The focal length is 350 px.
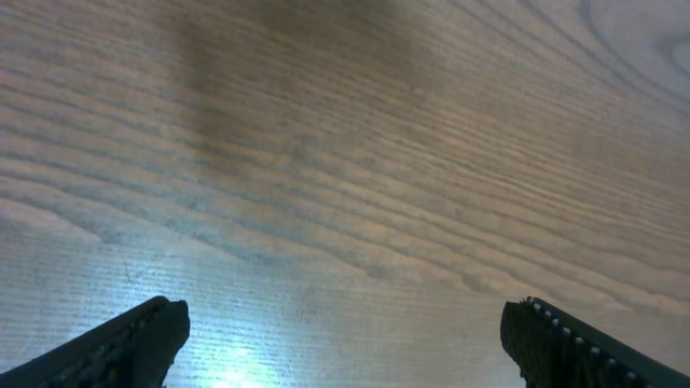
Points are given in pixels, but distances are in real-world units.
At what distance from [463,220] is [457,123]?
7.3 centimetres

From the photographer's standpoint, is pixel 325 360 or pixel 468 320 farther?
pixel 468 320

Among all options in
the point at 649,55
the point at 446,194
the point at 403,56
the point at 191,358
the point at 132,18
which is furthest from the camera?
the point at 649,55

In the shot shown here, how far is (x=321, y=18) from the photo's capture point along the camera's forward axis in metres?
0.22

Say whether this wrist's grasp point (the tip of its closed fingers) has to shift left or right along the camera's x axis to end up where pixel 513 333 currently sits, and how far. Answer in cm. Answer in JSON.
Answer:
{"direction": "right", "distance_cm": 4.8}

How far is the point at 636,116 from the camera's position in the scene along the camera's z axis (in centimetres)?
31.5

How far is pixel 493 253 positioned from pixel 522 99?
4.84 inches

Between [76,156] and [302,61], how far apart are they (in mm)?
135

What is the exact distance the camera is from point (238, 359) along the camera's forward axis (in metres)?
0.22

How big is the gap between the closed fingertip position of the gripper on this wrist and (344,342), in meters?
0.16

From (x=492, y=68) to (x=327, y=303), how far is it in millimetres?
208

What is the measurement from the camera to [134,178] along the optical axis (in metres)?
0.19

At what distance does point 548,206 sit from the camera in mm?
291

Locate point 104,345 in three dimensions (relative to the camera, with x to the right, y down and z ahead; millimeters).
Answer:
(-48, 30, 69)

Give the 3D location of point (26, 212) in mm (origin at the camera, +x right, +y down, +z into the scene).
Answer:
(-165, 9, 178)

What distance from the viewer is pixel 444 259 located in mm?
263

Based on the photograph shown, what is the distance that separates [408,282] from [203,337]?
0.462 feet

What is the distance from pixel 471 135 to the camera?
0.852ft

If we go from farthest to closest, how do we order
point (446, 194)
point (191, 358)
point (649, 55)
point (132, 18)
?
point (649, 55)
point (446, 194)
point (191, 358)
point (132, 18)

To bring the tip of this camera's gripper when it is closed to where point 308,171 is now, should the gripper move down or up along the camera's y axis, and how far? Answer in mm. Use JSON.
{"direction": "up", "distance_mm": 48}

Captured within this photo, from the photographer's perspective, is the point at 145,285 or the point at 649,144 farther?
the point at 649,144

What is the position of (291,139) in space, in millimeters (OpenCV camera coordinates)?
(-35, -34, 218)

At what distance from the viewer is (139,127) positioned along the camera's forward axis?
191mm

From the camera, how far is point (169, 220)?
20.0 centimetres

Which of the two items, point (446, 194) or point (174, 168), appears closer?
point (174, 168)

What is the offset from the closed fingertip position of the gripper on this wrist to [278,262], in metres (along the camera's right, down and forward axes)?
(-0.043, 0.010, 0.128)

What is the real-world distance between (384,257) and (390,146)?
0.08 m
